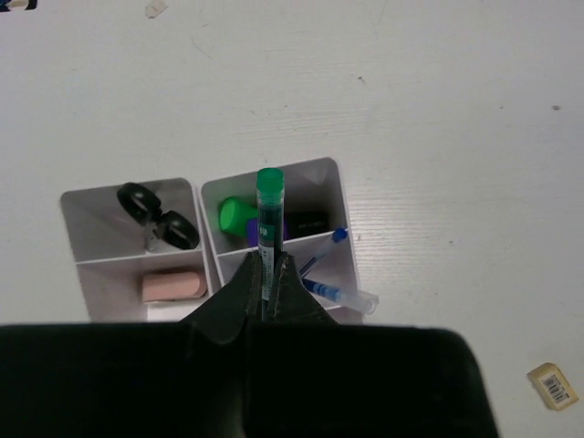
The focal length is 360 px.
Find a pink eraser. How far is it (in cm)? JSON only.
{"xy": [185, 285], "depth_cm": 31.6}
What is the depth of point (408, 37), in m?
0.403
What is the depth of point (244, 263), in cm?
13.1
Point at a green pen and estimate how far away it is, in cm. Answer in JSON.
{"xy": [270, 178], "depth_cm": 11.2}
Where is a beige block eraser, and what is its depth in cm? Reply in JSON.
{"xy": [550, 382], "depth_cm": 30.9}
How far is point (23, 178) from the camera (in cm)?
39.7
